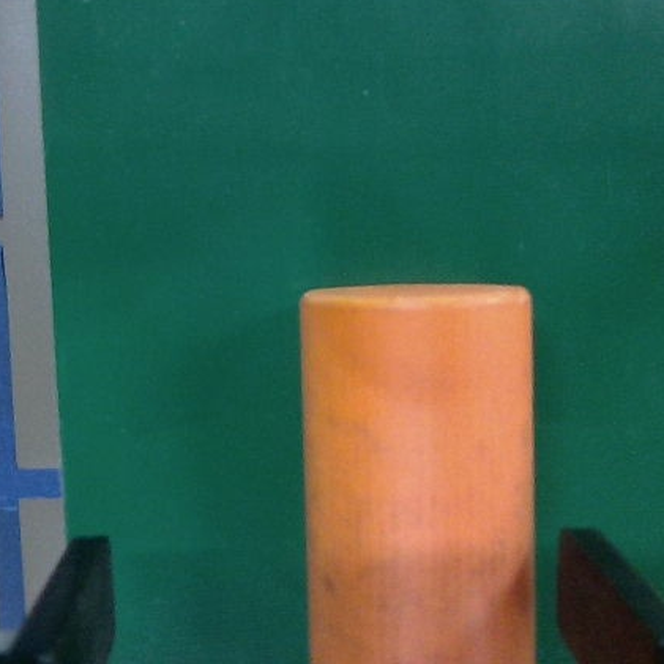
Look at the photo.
**Relative to the gripper, where exactly is the orange cylinder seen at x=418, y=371: left/right, above/below, ahead/behind? No need to be exact.**
1 inch to the right, 2 inches up, 1 inch back

